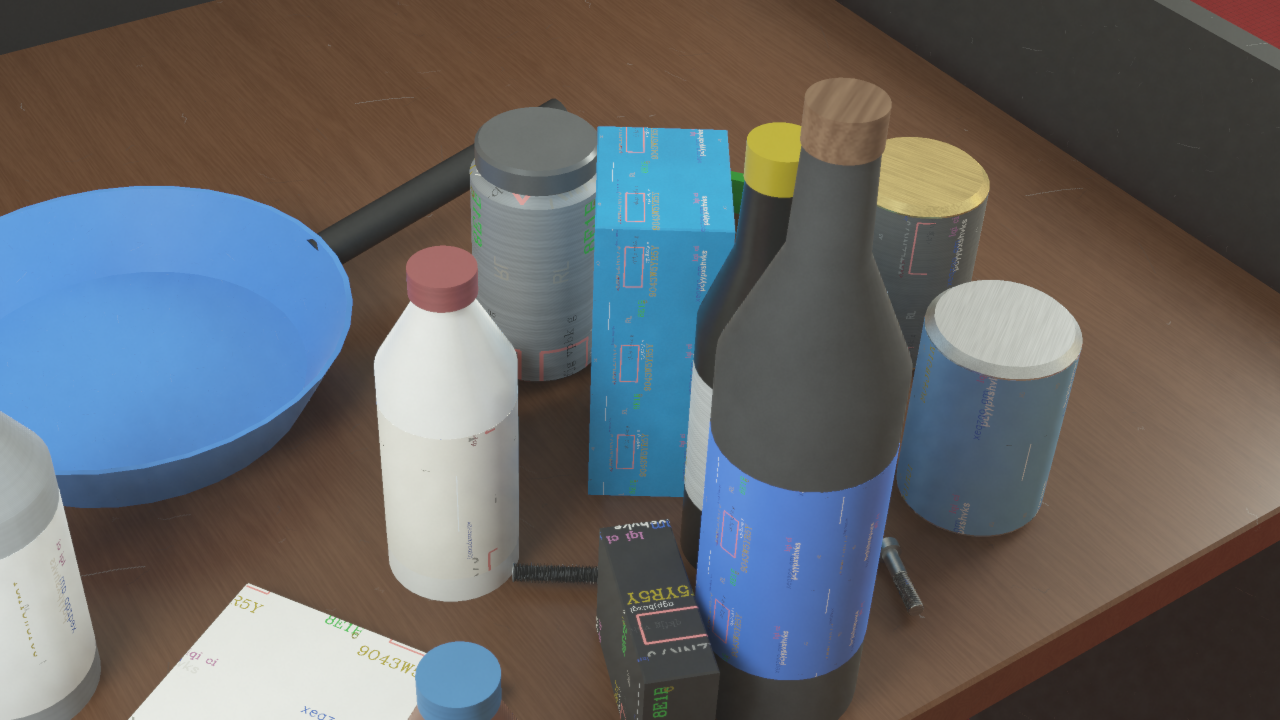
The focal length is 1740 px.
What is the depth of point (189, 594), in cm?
81.3
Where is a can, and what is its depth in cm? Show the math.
Pixel: (987, 406)
Edges: (953, 532), (1015, 283)
Apparent span = √((1015 - 953)² + (532 - 283)²) = 257 px
Physical span ≈ 12.6 cm
Distance = focal length × physical span / apparent span = 1740 × 12.6 / 257 = 85.3 cm
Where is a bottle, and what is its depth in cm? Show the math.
Pixel: (448, 434)
Edges: (378, 424), (517, 423)
Apparent span = √((517 - 378)² + (424 - 423)²) = 139 px
Physical span ≈ 6.1 cm
Distance = focal length × physical span / apparent span = 1740 × 6.1 / 139 = 76.4 cm
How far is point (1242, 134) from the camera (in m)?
1.067
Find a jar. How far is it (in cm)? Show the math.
Pixel: (537, 235)
Edges: (527, 381), (535, 107)
Apparent span = √((535 - 527)² + (381 - 107)²) = 274 px
Physical span ≈ 14.6 cm
Distance = focal length × physical span / apparent span = 1740 × 14.6 / 274 = 92.7 cm
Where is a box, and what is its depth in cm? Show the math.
Pixel: (651, 297)
Edges: (657, 495), (667, 128)
Apparent span = √((667 - 657)² + (495 - 128)²) = 367 px
Physical span ≈ 18.3 cm
Distance = focal length × physical span / apparent span = 1740 × 18.3 / 367 = 86.8 cm
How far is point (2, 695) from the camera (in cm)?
72.4
